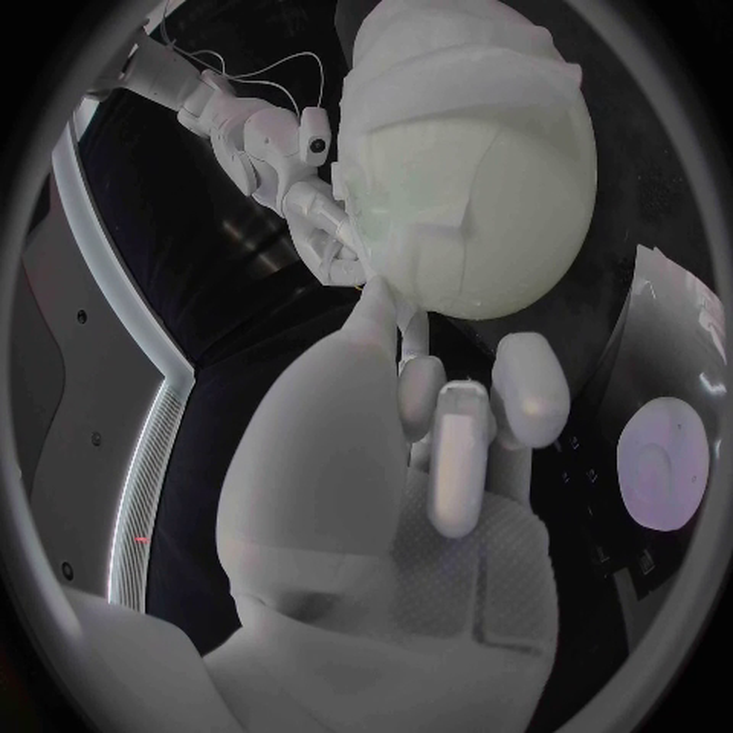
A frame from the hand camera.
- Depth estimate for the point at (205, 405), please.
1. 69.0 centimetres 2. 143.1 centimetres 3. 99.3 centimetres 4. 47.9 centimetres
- 3. 99.3 centimetres
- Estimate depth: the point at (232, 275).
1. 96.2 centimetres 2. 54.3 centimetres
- 1. 96.2 centimetres
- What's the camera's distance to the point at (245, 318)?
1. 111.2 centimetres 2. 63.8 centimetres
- 1. 111.2 centimetres
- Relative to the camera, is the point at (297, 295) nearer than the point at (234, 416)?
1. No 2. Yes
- 1. No
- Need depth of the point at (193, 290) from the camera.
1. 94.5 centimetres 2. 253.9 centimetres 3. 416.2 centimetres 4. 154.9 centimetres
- 1. 94.5 centimetres
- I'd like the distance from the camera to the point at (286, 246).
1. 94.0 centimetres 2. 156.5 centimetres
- 1. 94.0 centimetres
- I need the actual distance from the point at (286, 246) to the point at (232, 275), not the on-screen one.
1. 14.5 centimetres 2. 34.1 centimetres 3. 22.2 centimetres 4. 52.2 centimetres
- 2. 34.1 centimetres
